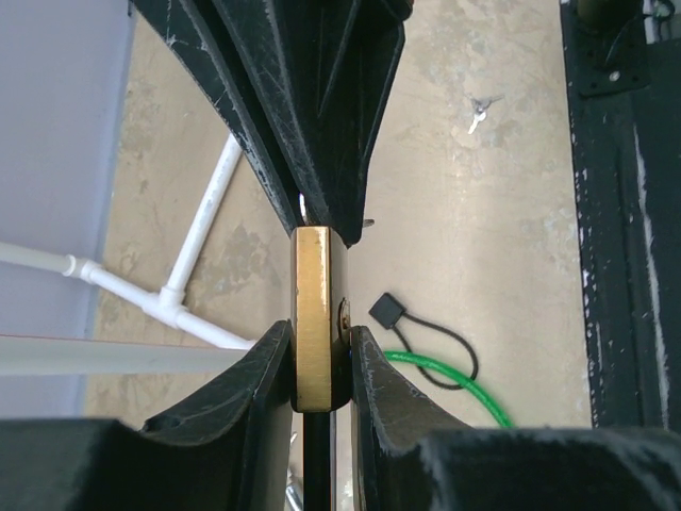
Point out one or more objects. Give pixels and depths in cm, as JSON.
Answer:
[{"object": "brass rectangular padlock", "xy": [318, 309], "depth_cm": 10.9}]

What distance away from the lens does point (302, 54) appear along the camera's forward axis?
0.421 ft

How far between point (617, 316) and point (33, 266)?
0.756 metres

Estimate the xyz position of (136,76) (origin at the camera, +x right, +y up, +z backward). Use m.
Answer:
(-0.363, 0.319, -0.817)

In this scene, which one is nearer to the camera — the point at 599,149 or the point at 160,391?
the point at 599,149

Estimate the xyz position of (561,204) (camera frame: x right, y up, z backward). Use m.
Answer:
(0.245, 0.056, -0.502)

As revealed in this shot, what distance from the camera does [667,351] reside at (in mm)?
430

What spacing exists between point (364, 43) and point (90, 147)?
767 millimetres

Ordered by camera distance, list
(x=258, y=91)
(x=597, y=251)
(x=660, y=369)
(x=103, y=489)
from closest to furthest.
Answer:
1. (x=103, y=489)
2. (x=258, y=91)
3. (x=660, y=369)
4. (x=597, y=251)

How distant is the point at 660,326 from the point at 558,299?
9.5 cm

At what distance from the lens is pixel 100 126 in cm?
79.9

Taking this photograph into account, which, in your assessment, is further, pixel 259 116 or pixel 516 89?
pixel 516 89

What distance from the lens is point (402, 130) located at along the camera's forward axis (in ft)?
1.948

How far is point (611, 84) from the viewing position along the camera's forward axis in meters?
0.497

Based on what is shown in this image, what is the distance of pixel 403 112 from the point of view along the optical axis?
0.598m

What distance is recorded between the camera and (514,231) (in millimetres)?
514

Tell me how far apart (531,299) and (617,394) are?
122 millimetres

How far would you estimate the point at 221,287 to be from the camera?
652mm
